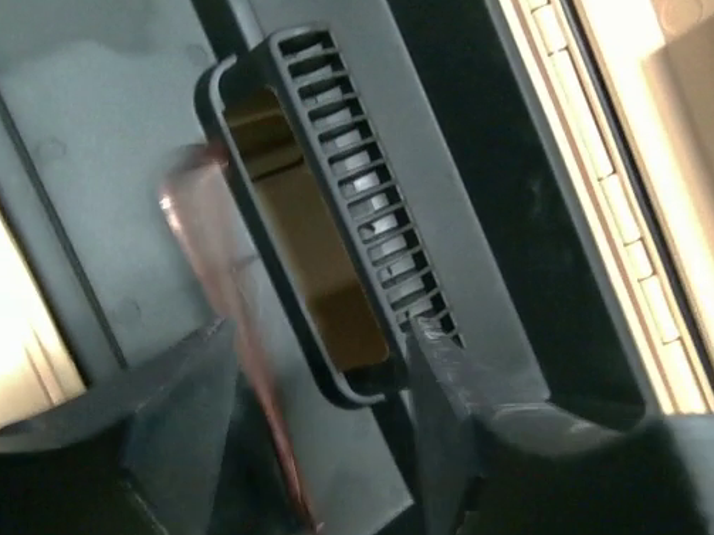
Q1. Where along the depth axis is the point at (551,315), counting from the camera?
A1. Roughly 26.2 centimetres

Q2. the point at (67,84) further than 40 centimetres from cam
Answer yes or no.
A2. No

Q3. Depth reading at the point at (399,19)?
A3. Roughly 25.9 centimetres

Q4. What's the depth to the point at (510,24)?
A4. Roughly 23.4 centimetres

Q5. please estimate depth for the point at (249,271)
A5. Roughly 20.8 centimetres

Q6. How distant is the point at (399,19) from the point at (67,84)?
A6. Roughly 14.9 centimetres

Q7. Taking depth into account, what's the distance between the point at (551,315) and the point at (510,24)?
A7. Roughly 13.0 centimetres

Q8. From the viewpoint of this shot, is the point at (497,104) under 60 centimetres away? Answer yes or no.
A8. Yes

